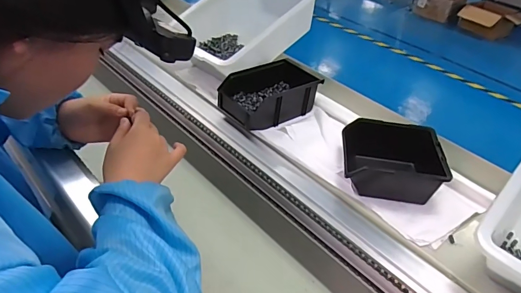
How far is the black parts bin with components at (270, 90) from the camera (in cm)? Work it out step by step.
Endpoints: (220, 108), (324, 80)
Actual size: about 19.0 cm
Size in the image = sqrt((324 - 220)^2 + (108 - 80)^2) = 108 px
Focal length: about 400 px
Distance = focal length * actual size / size in the image = 400 * 19.0 / 108 = 70.4 cm
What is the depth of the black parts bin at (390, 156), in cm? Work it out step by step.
Endpoints: (343, 171), (451, 171)
Actual size: about 15.6 cm
Size in the image = 451 - 343 = 108 px
Distance = focal length * actual size / size in the image = 400 * 15.6 / 108 = 57.8 cm
